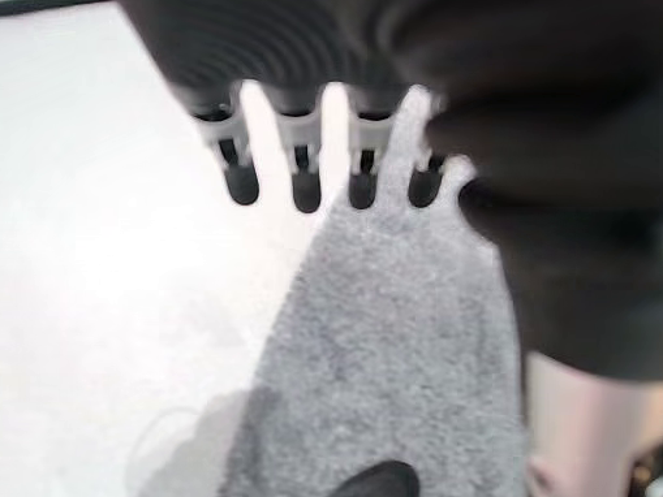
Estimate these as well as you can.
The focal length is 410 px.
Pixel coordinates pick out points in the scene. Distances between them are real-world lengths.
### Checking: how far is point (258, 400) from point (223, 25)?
around 54.0 cm

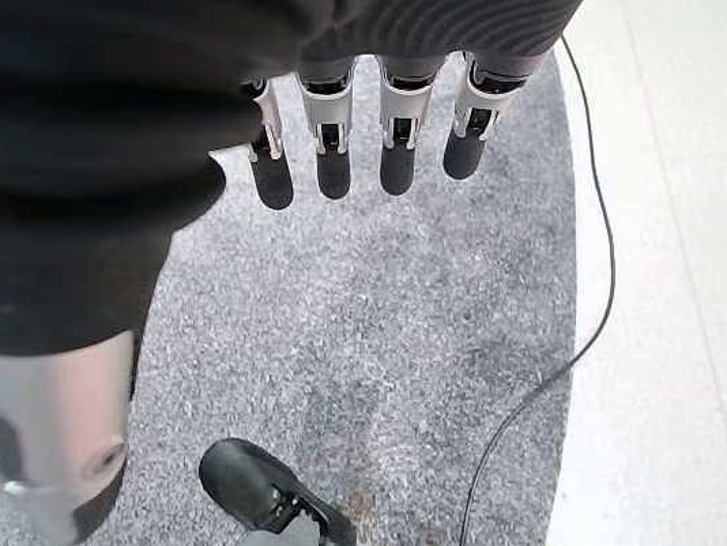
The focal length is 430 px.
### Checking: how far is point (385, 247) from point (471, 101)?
around 47.9 cm

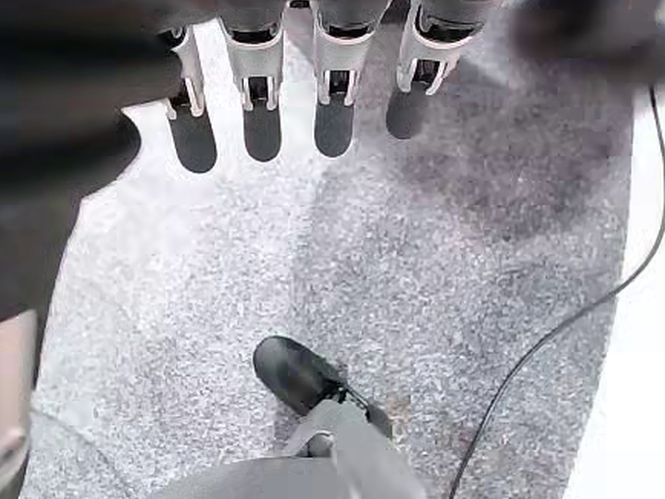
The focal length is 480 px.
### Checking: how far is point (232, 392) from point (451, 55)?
around 54.8 cm

